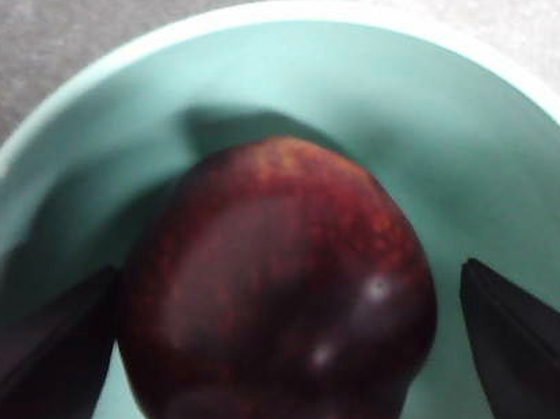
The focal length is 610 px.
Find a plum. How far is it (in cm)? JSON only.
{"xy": [277, 300], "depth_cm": 9.8}
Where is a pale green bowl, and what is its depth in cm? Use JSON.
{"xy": [297, 12], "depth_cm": 9.9}
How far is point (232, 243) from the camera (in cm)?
10.3
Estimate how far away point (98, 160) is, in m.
0.117
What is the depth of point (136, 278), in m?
0.110
